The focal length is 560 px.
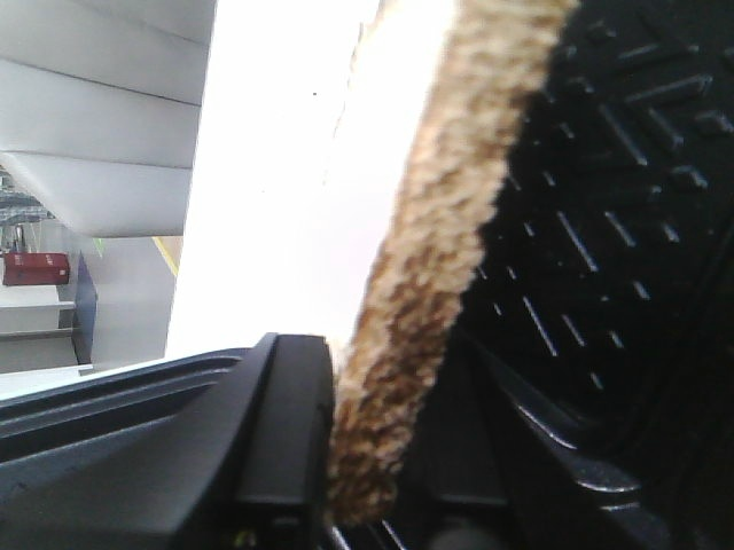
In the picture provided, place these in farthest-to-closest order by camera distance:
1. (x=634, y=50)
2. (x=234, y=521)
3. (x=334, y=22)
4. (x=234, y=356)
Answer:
(x=334, y=22), (x=234, y=356), (x=634, y=50), (x=234, y=521)

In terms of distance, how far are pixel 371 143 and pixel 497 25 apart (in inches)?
1.64

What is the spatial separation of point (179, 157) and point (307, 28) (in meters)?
0.777

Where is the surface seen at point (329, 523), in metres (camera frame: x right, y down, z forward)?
(-0.006, 0.046, 0.097)

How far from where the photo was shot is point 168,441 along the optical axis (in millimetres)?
75

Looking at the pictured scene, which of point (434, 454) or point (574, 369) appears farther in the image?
point (574, 369)

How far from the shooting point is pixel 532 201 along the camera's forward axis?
14.3 cm

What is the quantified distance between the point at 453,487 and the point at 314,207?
10.49 inches

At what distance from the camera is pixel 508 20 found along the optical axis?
0.234 feet

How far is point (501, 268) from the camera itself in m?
0.151

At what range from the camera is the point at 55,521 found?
0.189ft

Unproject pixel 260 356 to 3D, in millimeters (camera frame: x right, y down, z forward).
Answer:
(-19, 19, 102)

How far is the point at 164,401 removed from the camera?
6.90 inches

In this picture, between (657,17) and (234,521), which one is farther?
(657,17)

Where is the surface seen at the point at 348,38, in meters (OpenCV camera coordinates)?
(-0.011, -0.115, 0.305)

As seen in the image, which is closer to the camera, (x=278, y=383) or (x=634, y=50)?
(x=278, y=383)

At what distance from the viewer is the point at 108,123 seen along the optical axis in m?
0.933

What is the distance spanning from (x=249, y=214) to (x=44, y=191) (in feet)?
2.161

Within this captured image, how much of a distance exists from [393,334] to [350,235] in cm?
3.2

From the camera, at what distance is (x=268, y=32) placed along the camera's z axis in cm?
38.9

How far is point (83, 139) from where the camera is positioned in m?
0.924

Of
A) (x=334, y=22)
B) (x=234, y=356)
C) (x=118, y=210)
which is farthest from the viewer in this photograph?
(x=118, y=210)

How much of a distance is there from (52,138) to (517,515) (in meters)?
0.995
